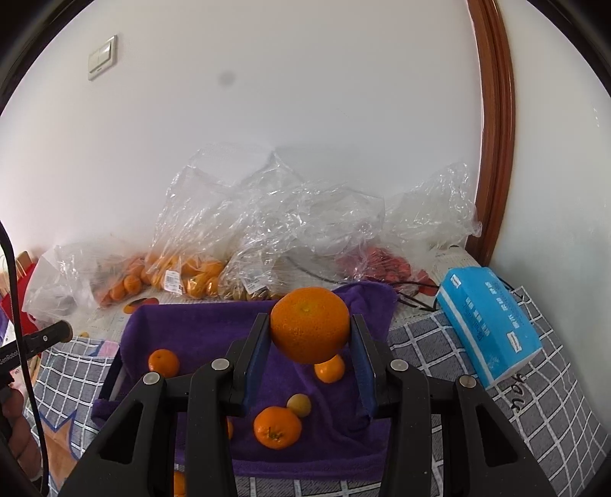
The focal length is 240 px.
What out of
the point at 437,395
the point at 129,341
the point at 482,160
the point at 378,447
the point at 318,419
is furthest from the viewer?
the point at 482,160

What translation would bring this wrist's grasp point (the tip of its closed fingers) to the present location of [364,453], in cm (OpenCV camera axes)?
(4.6, 12.9, 1.8)

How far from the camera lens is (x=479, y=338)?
0.202 metres

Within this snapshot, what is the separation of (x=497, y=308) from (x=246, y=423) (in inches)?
11.88

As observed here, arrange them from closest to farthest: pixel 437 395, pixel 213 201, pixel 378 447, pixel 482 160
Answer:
pixel 437 395 < pixel 378 447 < pixel 213 201 < pixel 482 160

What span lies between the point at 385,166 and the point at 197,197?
12.74 inches

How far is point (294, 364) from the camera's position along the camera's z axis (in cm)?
24.7

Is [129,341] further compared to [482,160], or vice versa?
[482,160]

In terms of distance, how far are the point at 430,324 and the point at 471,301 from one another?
6.3 centimetres

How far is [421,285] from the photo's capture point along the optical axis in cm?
33.0

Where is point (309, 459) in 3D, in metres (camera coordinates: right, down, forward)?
(-0.001, 0.182, 0.159)

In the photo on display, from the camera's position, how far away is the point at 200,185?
11.91 inches

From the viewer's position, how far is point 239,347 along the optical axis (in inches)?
3.44

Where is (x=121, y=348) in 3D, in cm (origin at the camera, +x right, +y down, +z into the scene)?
(-25.4, 11.9, 22.4)

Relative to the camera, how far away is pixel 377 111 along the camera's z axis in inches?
13.04

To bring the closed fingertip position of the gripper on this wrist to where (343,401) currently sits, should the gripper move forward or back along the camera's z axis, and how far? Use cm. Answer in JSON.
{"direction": "forward", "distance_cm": 7.7}

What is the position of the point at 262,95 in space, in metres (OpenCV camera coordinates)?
(-0.078, -0.266, 0.308)

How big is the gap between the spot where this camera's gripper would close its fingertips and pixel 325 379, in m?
0.127

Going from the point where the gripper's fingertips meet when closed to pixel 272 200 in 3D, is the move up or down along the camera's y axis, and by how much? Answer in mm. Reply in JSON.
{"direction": "up", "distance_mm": 110}

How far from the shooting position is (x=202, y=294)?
34.8 centimetres

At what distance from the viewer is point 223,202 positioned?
0.349 meters

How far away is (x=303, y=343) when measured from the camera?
0.324 ft

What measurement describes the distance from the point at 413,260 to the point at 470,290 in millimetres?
133

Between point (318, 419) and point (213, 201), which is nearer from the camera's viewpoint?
point (318, 419)

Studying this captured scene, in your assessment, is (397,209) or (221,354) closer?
(221,354)

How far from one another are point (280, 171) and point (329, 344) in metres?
0.321

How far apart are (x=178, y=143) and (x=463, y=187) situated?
1.624ft
